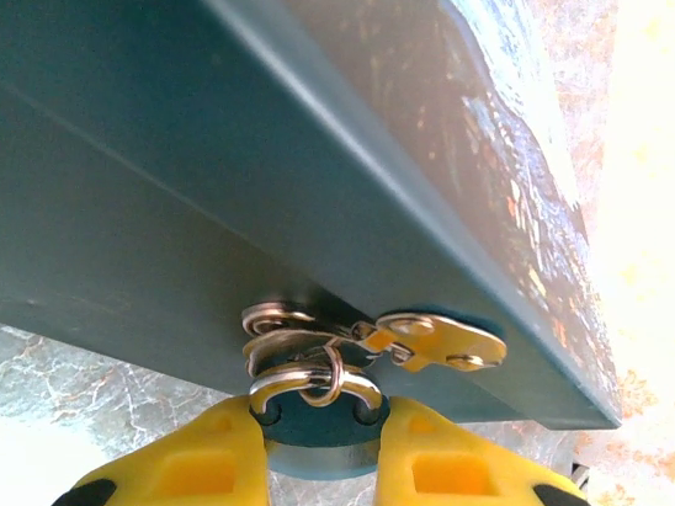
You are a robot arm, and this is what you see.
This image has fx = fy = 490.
I need to know which of point column 73, row 440 and the brass latch plate at column 445, row 341 is farther from the camera.

point column 73, row 440

